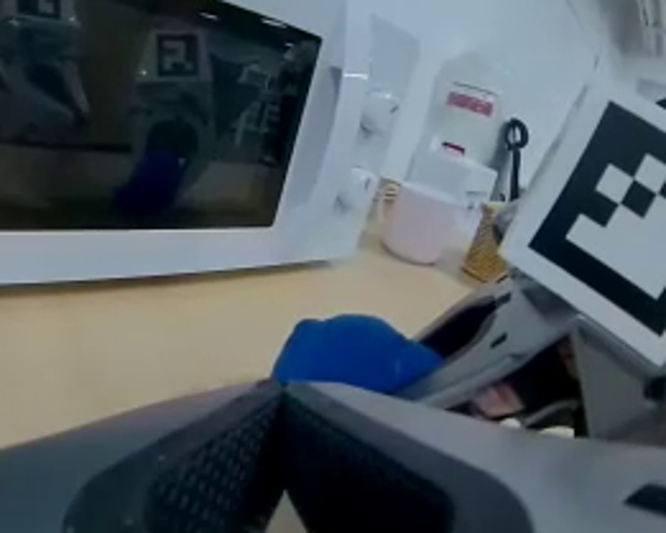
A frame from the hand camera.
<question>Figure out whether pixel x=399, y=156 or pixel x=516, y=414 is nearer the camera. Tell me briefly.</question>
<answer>Should be pixel x=516, y=414.</answer>
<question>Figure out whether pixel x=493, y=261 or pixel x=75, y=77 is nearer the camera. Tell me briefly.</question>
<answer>Should be pixel x=75, y=77.</answer>
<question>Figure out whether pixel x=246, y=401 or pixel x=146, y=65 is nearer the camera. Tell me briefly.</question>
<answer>Should be pixel x=246, y=401.</answer>
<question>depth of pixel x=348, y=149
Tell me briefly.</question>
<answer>Maybe 32.0 cm.</answer>
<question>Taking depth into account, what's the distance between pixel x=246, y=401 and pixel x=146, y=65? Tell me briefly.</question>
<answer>About 20.7 cm.</answer>
